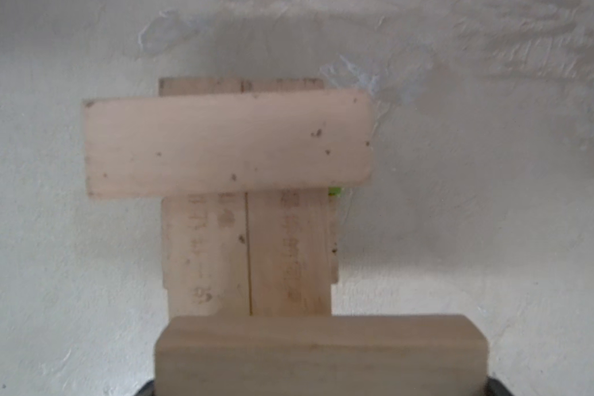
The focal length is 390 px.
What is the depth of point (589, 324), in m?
0.170
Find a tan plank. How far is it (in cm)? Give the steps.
Location: (283, 383)
Edges: (155, 384), (486, 378)
Size in pixels = sqrt((486 - 155)^2 + (384 - 378)^2) = 331 px
Actual size ≈ 7.4 cm
Depth = focal length * actual size / size in pixels = 390 * 7.4 / 331 = 8.7 cm
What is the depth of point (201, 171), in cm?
10.1
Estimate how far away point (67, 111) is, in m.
0.156
